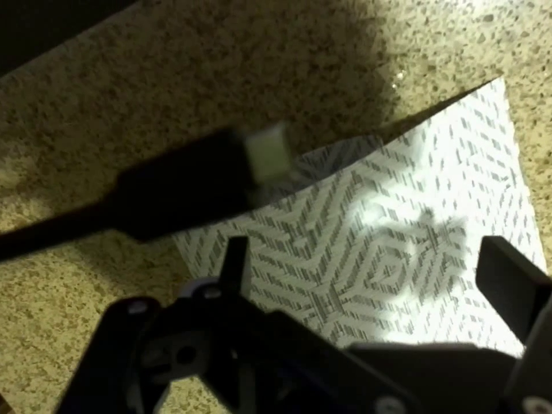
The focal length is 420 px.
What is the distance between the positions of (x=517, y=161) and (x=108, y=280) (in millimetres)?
284

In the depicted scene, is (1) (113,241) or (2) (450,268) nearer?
(2) (450,268)

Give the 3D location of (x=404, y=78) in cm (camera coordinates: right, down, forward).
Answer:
(7.1, -7.1, 23.2)

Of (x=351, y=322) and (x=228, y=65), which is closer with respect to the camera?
(x=351, y=322)

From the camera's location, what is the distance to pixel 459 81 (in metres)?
0.228

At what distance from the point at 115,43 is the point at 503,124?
0.228 metres

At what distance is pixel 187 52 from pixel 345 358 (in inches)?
8.43

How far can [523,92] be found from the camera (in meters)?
0.225

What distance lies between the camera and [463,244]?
23.0 centimetres

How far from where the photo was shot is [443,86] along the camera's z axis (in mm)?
231

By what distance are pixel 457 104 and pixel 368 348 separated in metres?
0.174

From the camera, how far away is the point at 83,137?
0.911 ft

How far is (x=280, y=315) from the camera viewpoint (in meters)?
0.098

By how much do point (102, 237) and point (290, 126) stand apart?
6.17 inches

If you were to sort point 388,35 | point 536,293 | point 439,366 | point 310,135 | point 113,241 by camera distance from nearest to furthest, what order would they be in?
point 439,366, point 536,293, point 388,35, point 310,135, point 113,241

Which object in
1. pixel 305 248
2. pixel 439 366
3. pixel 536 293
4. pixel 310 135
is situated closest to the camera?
pixel 439 366

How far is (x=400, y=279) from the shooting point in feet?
0.727

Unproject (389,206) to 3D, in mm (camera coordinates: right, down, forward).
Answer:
(58, 0, 213)

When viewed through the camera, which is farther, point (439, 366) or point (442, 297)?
point (442, 297)

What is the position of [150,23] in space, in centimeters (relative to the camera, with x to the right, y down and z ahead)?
(-7.2, -10.6, 24.5)

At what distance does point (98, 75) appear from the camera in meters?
0.261

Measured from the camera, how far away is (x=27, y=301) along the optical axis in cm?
33.5

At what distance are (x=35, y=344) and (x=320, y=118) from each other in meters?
0.296
